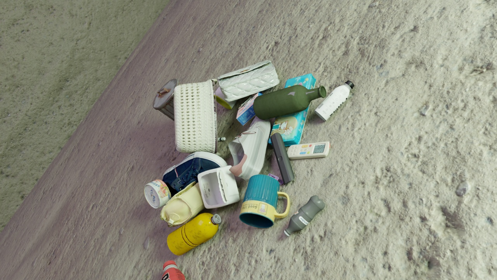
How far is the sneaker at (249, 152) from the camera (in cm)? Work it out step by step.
Edge pixels: (255, 116), (242, 179)
True size across the view: about 18.0 cm
Size in the image = sqrt((255 - 242)^2 + (179 - 116)^2) = 64 px
Focal length: about 360 px
Distance from the camera = focal length * true size / size in the image = 360 * 18.0 / 64 = 101.2 cm
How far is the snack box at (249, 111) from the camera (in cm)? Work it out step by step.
Edge pixels: (236, 118), (262, 94)
True size across the view: about 11.2 cm
Size in the image = sqrt((262 - 236)^2 + (118 - 94)^2) = 35 px
Distance from the camera = focal length * true size / size in the image = 360 * 11.2 / 35 = 115.2 cm
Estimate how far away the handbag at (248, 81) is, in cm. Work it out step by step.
Edge pixels: (220, 90), (276, 71)
True size across the view: about 19.2 cm
Size in the image = sqrt((276 - 220)^2 + (90 - 71)^2) = 59 px
Distance from the camera = focal length * true size / size in the image = 360 * 19.2 / 59 = 117.2 cm
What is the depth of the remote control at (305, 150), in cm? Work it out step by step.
Edge pixels: (286, 152), (329, 148)
True size across the view: about 10.8 cm
Size in the image = sqrt((329 - 286)^2 + (152 - 148)^2) = 43 px
Distance from the camera = focal length * true size / size in the image = 360 * 10.8 / 43 = 90.4 cm
